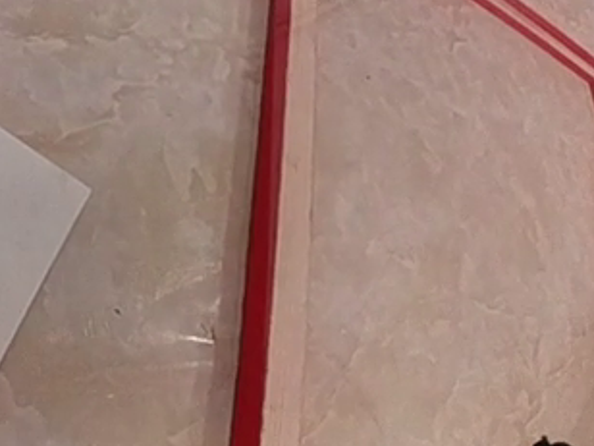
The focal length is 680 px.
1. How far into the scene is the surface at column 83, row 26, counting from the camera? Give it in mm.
Along the camera's viewing axis, the surface at column 83, row 26 is 256mm out.
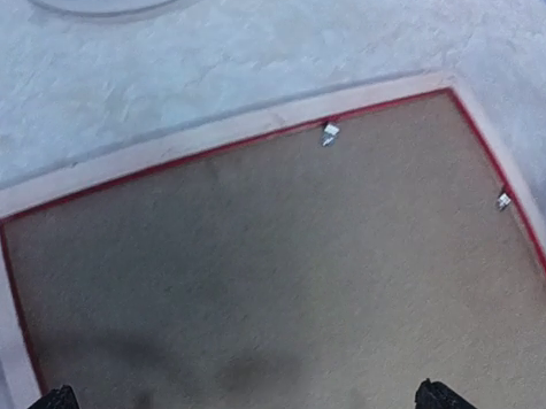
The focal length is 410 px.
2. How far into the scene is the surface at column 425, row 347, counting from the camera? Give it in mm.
Along the camera's viewing axis, the surface at column 425, row 347 is 202mm out.
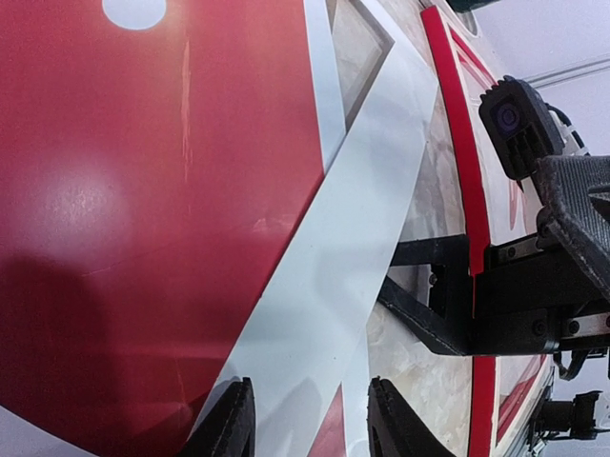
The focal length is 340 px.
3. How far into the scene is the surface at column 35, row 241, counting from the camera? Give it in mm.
Along the camera's viewing axis, the surface at column 35, row 241 is 65mm out.
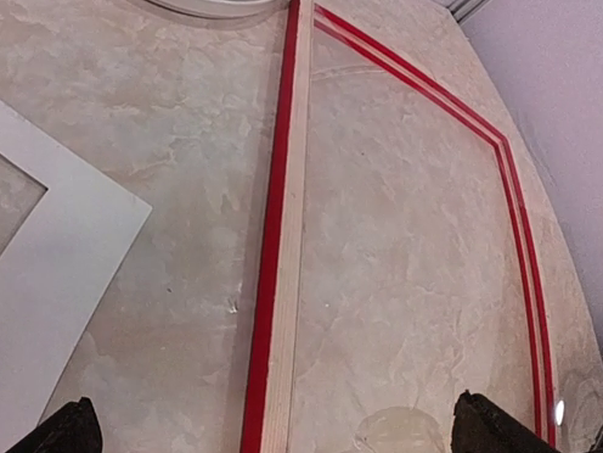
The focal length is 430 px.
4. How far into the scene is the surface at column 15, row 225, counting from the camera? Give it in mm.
Along the camera's viewing axis, the surface at column 15, row 225 is 167mm out.
